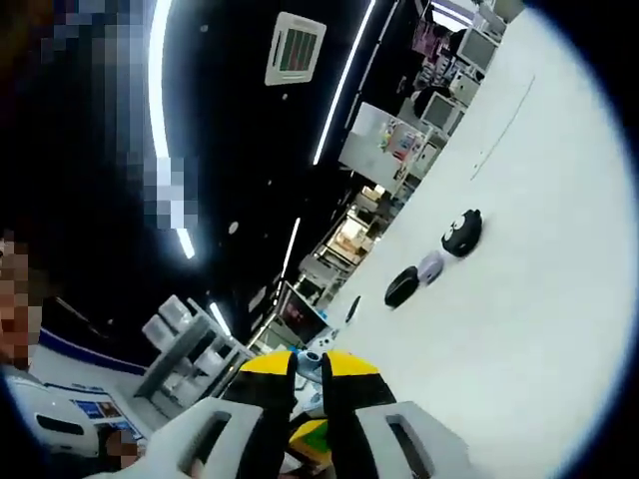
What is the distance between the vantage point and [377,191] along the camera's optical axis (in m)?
4.99

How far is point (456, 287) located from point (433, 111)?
2.49 meters

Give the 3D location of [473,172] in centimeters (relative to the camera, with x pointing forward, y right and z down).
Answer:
(30.1, 32.1, -16.0)

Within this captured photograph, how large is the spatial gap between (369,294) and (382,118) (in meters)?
3.82

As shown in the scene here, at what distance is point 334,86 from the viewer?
285.3 centimetres

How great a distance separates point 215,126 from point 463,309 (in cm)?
238.4

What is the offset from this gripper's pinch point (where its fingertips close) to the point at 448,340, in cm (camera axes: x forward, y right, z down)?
(3.6, 12.5, 3.2)

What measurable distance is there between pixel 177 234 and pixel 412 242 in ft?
8.09

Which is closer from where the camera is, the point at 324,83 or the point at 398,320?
the point at 398,320

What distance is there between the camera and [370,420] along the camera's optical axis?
0.05m

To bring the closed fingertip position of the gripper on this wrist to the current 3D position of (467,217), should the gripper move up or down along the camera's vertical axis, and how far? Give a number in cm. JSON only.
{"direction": "up", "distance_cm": 10.1}

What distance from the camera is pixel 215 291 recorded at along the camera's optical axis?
3895 mm

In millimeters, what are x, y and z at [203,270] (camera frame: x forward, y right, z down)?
(3209, -1814, 301)

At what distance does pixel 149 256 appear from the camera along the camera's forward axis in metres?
2.01

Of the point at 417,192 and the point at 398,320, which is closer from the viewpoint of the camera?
the point at 398,320

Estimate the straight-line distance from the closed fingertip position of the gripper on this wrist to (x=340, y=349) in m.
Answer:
0.44

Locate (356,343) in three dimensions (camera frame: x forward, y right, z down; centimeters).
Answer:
(43.1, 10.1, 20.2)

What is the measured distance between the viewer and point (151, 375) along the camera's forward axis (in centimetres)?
146.9

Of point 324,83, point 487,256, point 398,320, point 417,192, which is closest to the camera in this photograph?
point 487,256

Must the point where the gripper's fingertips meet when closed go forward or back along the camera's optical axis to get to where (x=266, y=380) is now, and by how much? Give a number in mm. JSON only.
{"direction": "back", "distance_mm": 54}

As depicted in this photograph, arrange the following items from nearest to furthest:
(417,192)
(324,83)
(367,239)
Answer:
(417,192) → (324,83) → (367,239)

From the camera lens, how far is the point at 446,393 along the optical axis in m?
0.12

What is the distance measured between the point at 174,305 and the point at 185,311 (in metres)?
0.17

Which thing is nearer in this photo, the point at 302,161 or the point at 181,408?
the point at 181,408

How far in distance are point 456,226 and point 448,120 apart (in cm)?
242.5

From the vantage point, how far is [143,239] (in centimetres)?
179.6

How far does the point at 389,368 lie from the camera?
0.775 ft
